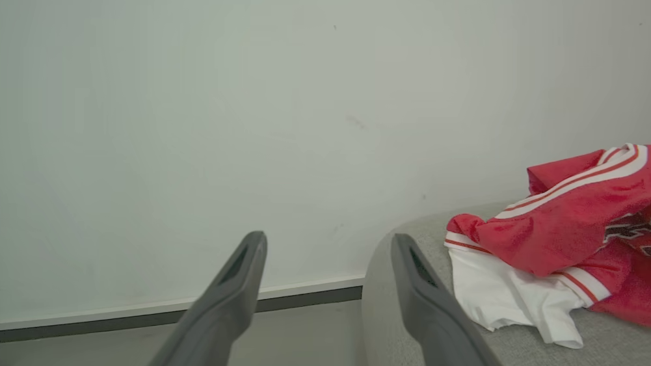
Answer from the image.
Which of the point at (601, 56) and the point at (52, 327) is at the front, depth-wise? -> The point at (601, 56).
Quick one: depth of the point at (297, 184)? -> 66.3 cm.
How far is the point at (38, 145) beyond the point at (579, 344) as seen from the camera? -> 41.5 cm.
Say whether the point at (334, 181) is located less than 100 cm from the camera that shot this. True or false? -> True.
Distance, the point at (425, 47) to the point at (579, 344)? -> 51.2 cm.
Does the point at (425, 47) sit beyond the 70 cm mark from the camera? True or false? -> False.
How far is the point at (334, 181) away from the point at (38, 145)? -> 57.7 cm.
